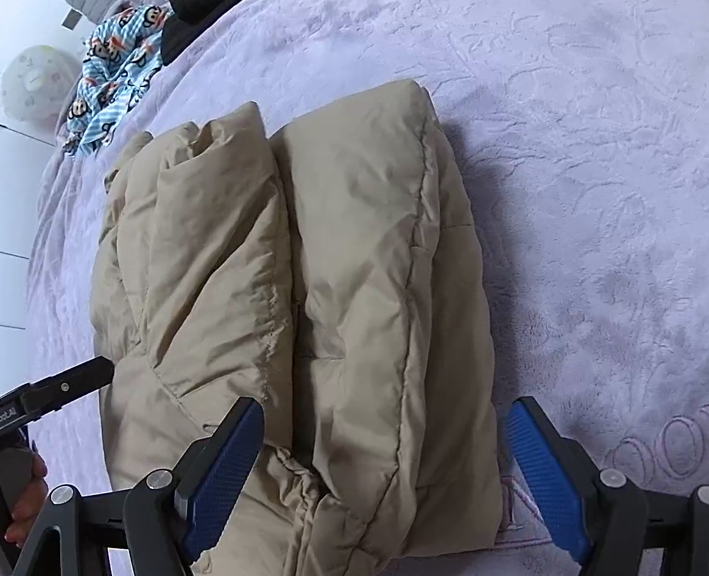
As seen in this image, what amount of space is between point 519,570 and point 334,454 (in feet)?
0.399

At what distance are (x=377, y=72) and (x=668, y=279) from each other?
244mm

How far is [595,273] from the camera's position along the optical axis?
15.4 centimetres

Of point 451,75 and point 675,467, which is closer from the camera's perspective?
point 675,467

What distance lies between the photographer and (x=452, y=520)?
134 mm

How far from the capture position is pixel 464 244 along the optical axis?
0.157 m

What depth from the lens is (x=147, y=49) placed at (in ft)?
1.960

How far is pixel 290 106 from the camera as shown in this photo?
0.303 m

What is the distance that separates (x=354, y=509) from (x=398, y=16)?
346mm

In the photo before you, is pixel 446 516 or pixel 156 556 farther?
pixel 446 516

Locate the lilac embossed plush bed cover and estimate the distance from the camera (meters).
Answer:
(638, 163), 0.150 meters

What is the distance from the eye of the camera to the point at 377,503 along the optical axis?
0.366 ft

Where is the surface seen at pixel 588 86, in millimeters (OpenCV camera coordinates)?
(137, -125, 170)

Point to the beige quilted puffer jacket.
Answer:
(297, 327)

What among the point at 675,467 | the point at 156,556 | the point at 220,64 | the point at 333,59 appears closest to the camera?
the point at 156,556

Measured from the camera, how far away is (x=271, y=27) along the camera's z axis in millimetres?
375

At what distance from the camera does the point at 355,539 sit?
4.31 inches

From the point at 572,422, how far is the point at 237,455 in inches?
5.72

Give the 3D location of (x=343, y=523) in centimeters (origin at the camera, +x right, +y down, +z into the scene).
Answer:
(-0.5, 7.9, 10.9)
